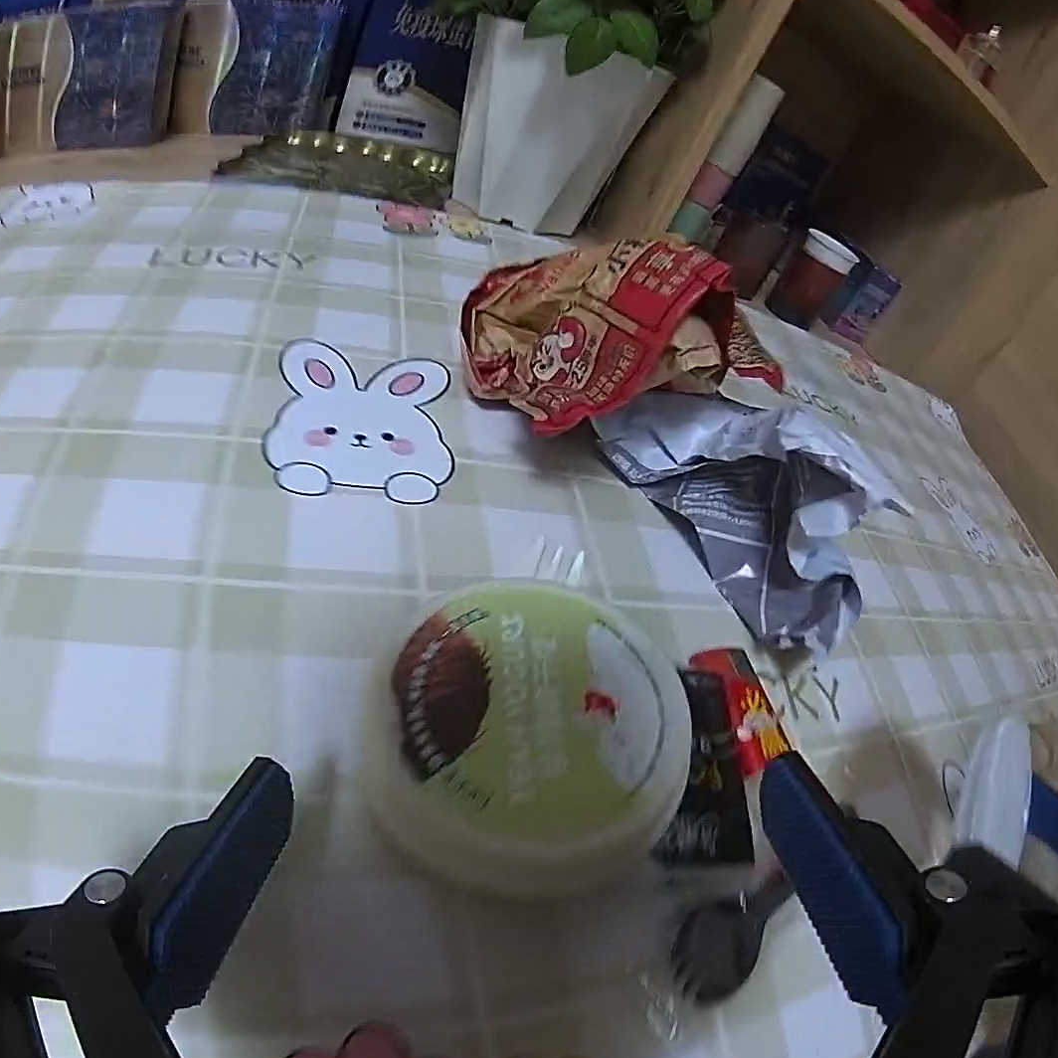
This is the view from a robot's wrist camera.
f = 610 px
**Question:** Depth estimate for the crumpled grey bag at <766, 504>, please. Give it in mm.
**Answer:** Approximately 221 mm.

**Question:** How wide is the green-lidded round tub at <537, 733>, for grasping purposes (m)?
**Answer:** Looks like 0.078 m.

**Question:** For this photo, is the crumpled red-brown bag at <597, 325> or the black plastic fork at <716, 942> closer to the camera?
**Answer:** It looks like the black plastic fork is nearer.

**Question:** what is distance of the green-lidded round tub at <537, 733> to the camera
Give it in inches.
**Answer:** I'd say 5.6 in.

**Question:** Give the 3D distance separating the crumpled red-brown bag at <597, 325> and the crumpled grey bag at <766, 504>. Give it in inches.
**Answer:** About 3.7 in, straight-line.

